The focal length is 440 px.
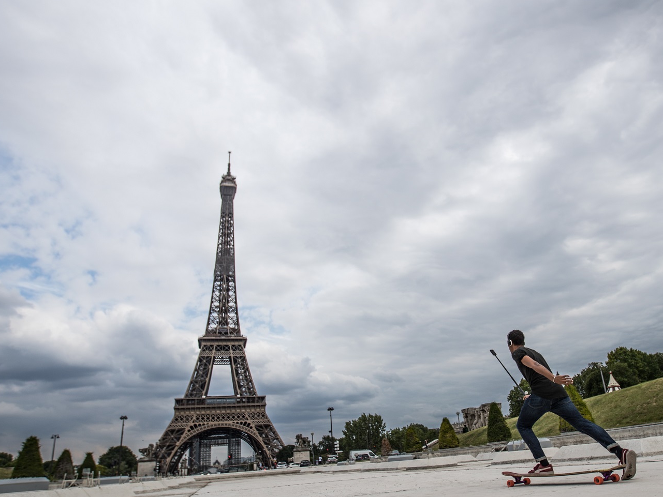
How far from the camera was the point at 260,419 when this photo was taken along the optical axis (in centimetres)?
5747

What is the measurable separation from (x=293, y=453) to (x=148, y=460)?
20.8 m

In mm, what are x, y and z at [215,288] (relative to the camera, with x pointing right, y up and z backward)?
(-18300, -6426, -69878)

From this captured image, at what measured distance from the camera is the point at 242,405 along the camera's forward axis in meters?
57.9

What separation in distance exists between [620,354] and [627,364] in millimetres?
5194

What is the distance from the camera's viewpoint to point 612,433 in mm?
18102

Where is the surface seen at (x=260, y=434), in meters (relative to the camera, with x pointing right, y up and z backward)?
(-9.19, -24.02, -56.93)

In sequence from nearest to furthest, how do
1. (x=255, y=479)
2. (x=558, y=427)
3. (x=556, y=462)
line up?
(x=556, y=462)
(x=255, y=479)
(x=558, y=427)

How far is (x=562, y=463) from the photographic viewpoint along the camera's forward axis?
27.5ft

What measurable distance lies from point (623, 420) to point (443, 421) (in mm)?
13268

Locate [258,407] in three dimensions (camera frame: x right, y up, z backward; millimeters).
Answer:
(-9673, -21091, -58276)

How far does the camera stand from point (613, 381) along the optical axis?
47.0 metres

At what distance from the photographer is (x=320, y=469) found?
27765 mm

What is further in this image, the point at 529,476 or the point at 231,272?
the point at 231,272

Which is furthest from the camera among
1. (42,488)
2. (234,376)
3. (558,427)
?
(234,376)

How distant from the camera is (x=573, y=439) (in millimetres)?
18080

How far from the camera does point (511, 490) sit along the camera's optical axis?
4312 mm

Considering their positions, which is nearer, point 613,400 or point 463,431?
point 613,400

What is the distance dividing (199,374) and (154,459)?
458 inches

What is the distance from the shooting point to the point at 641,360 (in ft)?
233

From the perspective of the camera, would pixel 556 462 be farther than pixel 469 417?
No

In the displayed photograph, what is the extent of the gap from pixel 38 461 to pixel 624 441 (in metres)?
35.9

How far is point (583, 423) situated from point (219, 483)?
64.3ft
